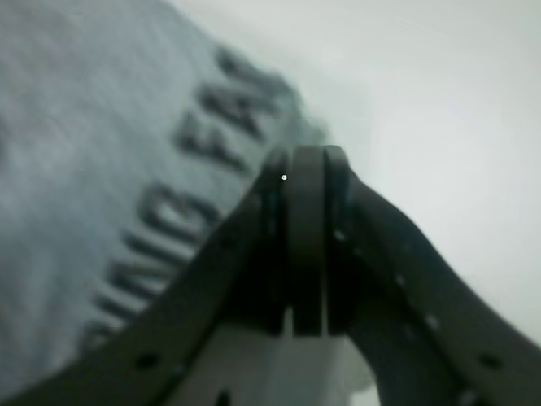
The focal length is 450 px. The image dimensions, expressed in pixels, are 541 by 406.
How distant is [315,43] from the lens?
0.754ft

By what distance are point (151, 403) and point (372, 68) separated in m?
0.203

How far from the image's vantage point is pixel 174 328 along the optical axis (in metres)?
0.066

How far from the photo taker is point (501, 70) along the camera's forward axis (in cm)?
20.6

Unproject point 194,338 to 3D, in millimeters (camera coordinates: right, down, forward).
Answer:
(-10, 18, 63)

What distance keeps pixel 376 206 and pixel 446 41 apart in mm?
163

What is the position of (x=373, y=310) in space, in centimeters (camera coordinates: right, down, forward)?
(1.9, 2.0, 7.9)

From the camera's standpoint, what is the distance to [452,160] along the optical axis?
21.0 cm

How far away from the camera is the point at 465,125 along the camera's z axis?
0.209 meters

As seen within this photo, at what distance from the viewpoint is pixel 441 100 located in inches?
8.36

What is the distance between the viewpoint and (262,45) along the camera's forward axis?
0.237 m

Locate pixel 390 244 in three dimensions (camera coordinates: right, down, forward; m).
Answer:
(0.022, 0.008, 0.079)

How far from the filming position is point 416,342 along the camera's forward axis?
6.4 cm

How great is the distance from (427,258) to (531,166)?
16.2cm

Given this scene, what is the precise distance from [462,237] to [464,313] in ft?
0.521

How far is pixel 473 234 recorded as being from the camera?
0.677ft

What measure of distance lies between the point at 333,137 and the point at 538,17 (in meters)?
0.117
